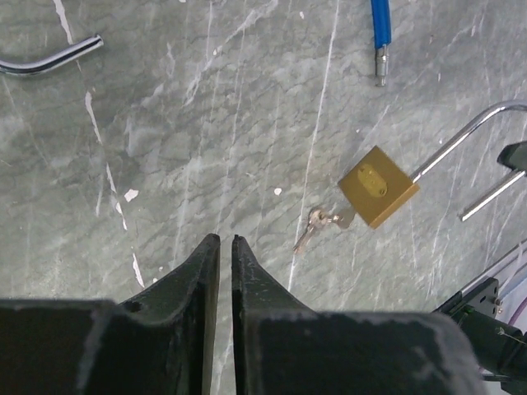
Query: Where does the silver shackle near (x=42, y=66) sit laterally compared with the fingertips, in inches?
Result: Maybe 3.7 inches left.
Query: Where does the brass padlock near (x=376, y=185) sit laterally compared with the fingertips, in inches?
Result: Maybe 4.2 inches right.
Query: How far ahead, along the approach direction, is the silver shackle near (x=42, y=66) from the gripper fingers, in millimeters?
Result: 81 millimeters forward.
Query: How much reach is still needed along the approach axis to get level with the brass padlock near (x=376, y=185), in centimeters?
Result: 9.6 centimeters along the approach axis.
